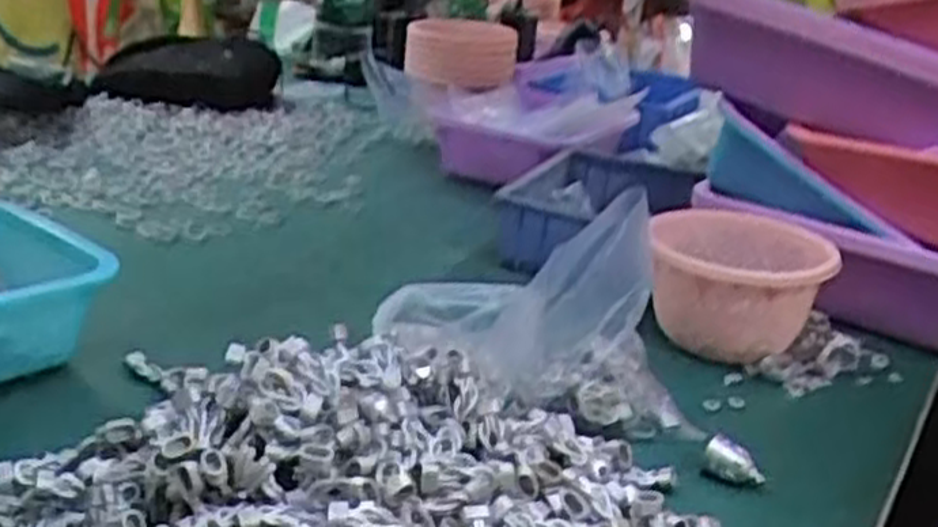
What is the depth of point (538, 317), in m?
0.619
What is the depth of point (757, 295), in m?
0.722
